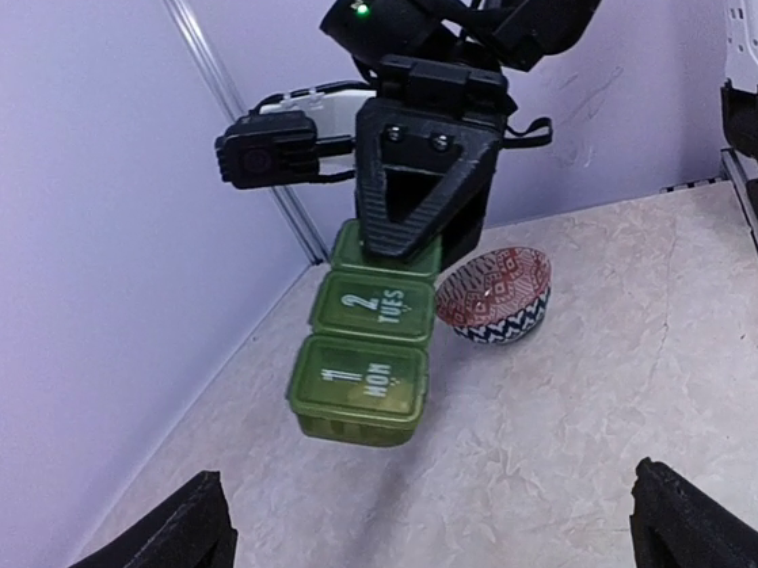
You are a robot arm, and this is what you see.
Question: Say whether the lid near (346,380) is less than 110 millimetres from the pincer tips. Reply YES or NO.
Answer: YES

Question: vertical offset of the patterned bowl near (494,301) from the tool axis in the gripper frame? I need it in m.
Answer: Move the gripper 0.166 metres down.

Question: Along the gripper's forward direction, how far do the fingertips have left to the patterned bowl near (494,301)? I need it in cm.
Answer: I'd say 36.2 centimetres.

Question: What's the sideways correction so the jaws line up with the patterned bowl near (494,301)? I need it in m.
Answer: That's 0.073 metres right.

